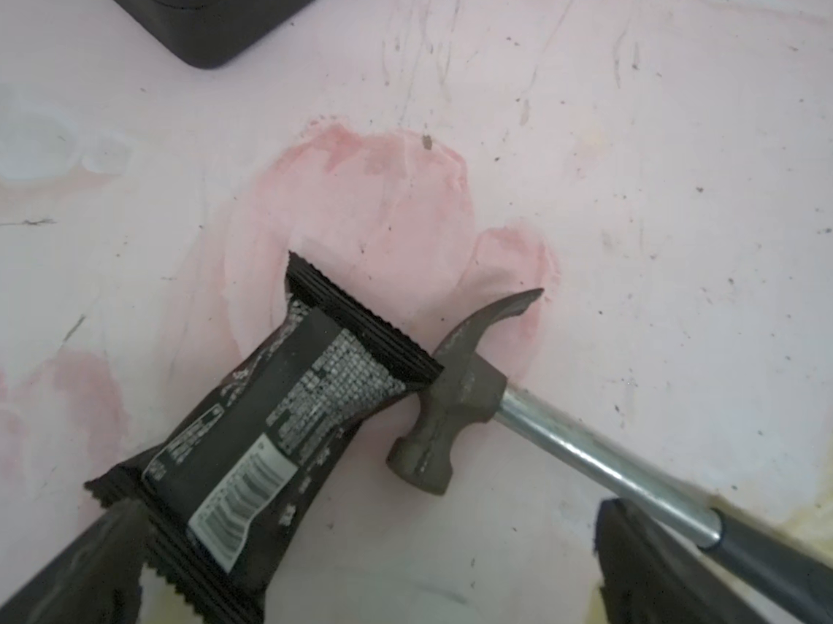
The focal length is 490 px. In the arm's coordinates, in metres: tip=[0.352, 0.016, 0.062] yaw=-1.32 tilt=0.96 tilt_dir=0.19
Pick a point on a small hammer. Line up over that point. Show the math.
Small hammer: at (454, 409)
Going straight down, the gripper lands at: (359, 530)
Gap right in the image ≈ 0.025 m
Gap up in the image ≈ 0.027 m
Image right, in the arm's axes = (cos(yaw), sin(yaw)) = (cos(-1.32), sin(-1.32)) = (0.248, -0.969)
Image up, in the arm's axes = (-sin(yaw), cos(yaw)) = (0.969, 0.248)
Move = gap right · image right + gap up · image up = 0.025 · (0.248, -0.969) + 0.027 · (0.969, 0.248) = (0.032, -0.018) m
New position = tip + move = (0.352, 0.016) + (0.032, -0.018) = (0.384, -0.002) m
Distance to move = √(0.032² + (-0.018)²) = 0.037 m
Lined up before moving (within 0.02 m)? 0.037 ≥ 0.02, so no
